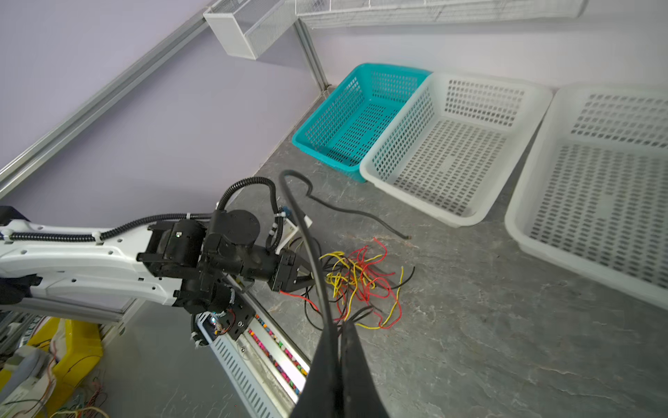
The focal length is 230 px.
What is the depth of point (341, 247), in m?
0.568
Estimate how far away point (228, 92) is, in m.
0.727
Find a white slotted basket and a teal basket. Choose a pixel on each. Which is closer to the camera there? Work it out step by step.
White slotted basket: at (442, 159), depth: about 58.3 cm
Teal basket: at (339, 132), depth: about 76.7 cm
Comparison: 58.3 < 76.7
Closer: white slotted basket
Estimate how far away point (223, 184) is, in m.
0.803
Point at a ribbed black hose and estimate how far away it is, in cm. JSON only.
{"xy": [272, 246], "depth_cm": 41.5}
